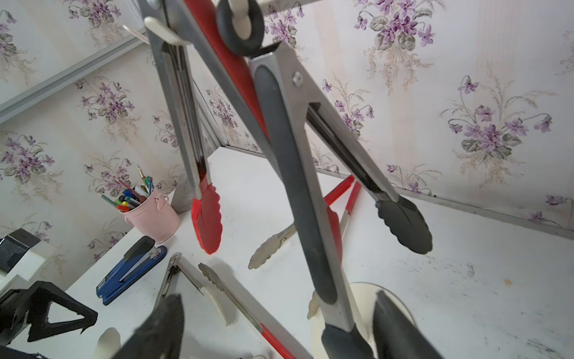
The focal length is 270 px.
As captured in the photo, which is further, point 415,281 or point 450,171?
point 450,171

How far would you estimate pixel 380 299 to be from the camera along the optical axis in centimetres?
9.6

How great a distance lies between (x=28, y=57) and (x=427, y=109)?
0.838m

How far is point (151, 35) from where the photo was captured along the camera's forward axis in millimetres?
110

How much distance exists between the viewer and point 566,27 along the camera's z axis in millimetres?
300

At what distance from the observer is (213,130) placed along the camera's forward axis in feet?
2.978

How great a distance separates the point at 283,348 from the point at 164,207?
0.419m

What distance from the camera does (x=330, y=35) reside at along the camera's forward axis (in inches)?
17.91

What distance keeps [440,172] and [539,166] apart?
0.132 meters

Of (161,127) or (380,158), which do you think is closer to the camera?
(380,158)

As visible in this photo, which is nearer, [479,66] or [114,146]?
[479,66]

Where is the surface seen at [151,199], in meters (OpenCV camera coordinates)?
(-0.317, 0.042, 0.620)

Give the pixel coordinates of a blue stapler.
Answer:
(130, 271)

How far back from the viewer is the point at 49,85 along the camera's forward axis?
1.903 ft

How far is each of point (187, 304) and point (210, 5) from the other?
529mm

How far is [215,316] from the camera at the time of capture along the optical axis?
19.16 inches

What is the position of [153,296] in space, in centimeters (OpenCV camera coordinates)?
(-27.5, 22.2, 56.2)

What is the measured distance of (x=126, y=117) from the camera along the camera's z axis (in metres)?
0.736
